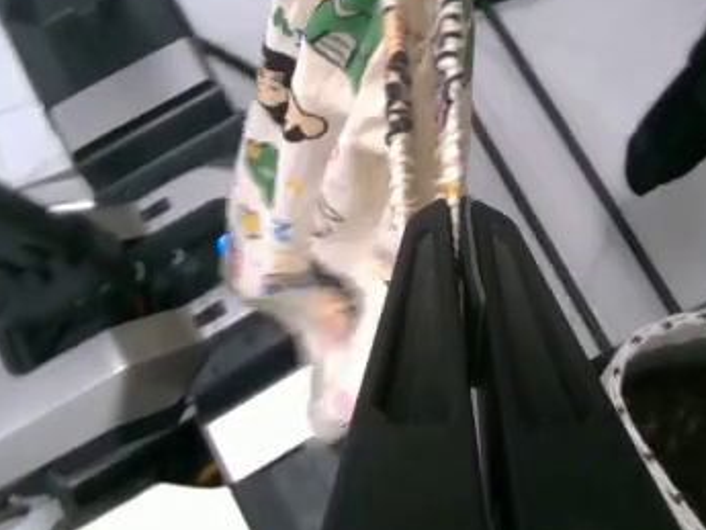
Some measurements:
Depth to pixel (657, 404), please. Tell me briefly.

Around 99.2 cm.

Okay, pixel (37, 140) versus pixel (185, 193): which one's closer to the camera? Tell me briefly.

That would be pixel (185, 193).

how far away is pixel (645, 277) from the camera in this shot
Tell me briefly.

It's 109.3 cm away.

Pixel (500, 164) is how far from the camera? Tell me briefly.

Pixel (500, 164) sits about 115.0 cm away.

